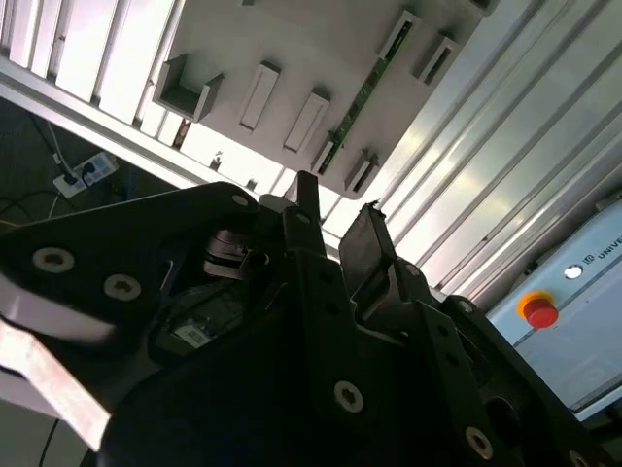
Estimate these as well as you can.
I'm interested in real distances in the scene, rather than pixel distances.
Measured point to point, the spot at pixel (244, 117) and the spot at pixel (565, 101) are 10.9 inches apart.
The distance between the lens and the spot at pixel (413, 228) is 15.8 inches.
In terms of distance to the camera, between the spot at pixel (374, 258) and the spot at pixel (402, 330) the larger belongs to the spot at pixel (374, 258).
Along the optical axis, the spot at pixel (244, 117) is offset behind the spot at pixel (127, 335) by 10.5 inches.
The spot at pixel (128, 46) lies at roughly 12.6 inches from the camera.
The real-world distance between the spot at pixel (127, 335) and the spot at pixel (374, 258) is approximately 3.3 inches.
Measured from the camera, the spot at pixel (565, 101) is 12.9 inches away.
